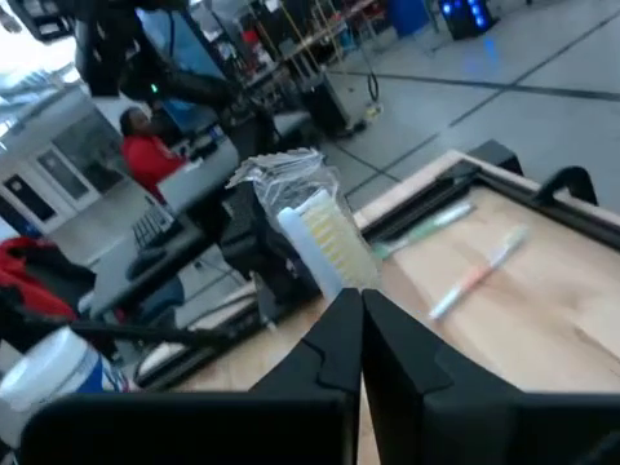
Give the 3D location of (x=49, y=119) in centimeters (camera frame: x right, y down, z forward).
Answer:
(-275.6, -119.6, 449.2)

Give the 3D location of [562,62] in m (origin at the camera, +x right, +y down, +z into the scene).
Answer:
(1.770, -1.189, 2.878)

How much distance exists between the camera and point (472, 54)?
4011 mm

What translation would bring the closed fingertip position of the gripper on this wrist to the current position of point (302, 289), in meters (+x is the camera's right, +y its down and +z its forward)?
(-0.025, 0.076, 0.585)

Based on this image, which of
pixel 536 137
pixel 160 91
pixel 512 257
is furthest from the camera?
pixel 536 137

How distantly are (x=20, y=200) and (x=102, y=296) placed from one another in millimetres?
4173

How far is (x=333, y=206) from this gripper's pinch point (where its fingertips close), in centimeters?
5.3

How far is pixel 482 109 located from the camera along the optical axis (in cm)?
302.2

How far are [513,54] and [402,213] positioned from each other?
3.455 meters

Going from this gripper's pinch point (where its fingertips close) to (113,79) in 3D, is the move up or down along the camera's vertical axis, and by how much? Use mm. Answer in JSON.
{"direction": "up", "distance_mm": 213}

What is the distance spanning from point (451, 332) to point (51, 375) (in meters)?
0.485

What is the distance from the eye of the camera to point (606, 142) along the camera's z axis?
6.535ft

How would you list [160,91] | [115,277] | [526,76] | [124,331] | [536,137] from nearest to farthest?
[160,91]
[124,331]
[115,277]
[536,137]
[526,76]

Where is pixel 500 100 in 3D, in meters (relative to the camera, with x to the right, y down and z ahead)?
(1.372, -0.952, 2.977)

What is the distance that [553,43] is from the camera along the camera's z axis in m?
3.188

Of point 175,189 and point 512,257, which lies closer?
point 512,257

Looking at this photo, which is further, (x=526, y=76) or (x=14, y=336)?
(x=526, y=76)

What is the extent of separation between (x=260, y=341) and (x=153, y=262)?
0.529m

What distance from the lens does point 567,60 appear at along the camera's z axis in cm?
287.6

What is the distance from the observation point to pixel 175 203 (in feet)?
3.882

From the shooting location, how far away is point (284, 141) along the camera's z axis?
1.157 m

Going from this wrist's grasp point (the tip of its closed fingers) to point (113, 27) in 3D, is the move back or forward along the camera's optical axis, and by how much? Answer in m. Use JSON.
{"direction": "forward", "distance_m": 0.357}

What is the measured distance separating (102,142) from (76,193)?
2.086 feet

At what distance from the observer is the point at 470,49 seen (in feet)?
13.606

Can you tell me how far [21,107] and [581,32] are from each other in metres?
5.144

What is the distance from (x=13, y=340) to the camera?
2.031 ft

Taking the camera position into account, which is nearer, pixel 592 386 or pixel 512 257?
pixel 592 386
